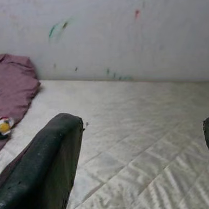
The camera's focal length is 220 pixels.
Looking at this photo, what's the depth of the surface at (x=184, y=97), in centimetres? 112.8 centimetres
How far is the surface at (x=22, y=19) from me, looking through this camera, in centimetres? 116.5 centimetres
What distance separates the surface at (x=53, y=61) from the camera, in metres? 1.262 metres
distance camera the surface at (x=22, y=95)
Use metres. 1.015 metres
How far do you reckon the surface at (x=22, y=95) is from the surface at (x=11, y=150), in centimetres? 34.0 centimetres
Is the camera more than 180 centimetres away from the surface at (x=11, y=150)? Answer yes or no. no
